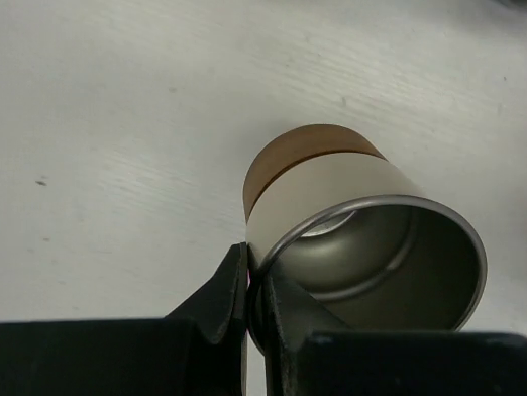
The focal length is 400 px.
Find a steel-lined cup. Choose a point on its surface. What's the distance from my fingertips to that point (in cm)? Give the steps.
Where the fingertips would meet: at (253, 240), depth ≈ 14.9 cm
Steel-lined cup: at (394, 262), depth ≈ 16.9 cm
Forward = object depth - fingertip depth = 16.9 - 14.9 = 2.0 cm
Right of the fingertips ≈ 6.0 cm
Down from the fingertips ≈ 1.2 cm
Straight-line distance = sqrt(forward^2 + right^2 + down^2) = sqrt(2.0^2 + 6.0^2 + 1.2^2) = 6.4 cm
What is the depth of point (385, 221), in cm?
17.4
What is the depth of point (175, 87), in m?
0.244
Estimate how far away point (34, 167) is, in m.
0.265
